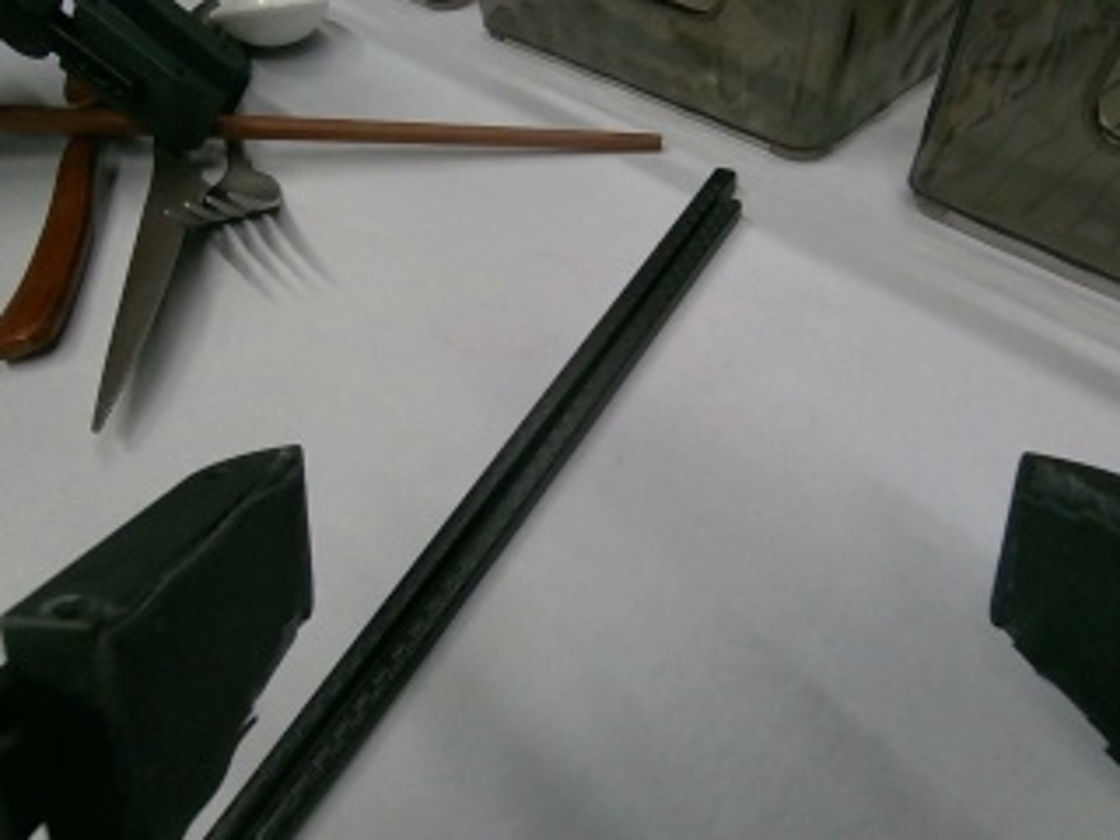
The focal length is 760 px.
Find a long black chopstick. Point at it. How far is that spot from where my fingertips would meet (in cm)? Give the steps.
Where the fingertips would meet: pixel (633, 464), depth: about 11.2 cm
Long black chopstick: pixel (516, 474), depth: about 15.3 cm
Forward = object depth - fingertip depth = 15.3 - 11.2 = 4.1 cm
Right of the fingertips: about -2.0 cm
Down from the fingertips: about 0.4 cm
Straight-line distance = sqrt(forward^2 + right^2 + down^2) = sqrt(4.1^2 + (-2.0)^2 + 0.4^2) = 4.6 cm
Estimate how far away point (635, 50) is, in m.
0.234
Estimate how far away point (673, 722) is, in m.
0.121
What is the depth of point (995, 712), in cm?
11.7
